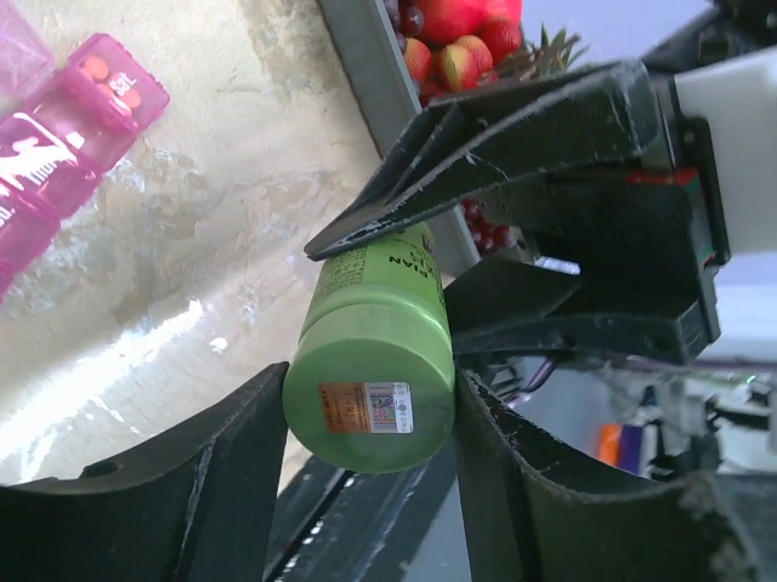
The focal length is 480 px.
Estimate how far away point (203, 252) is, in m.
0.27
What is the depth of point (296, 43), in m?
0.34
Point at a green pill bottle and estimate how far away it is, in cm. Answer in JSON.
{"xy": [368, 384], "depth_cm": 12.8}
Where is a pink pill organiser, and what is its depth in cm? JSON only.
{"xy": [81, 114], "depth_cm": 21.7}
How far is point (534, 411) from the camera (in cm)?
61.5
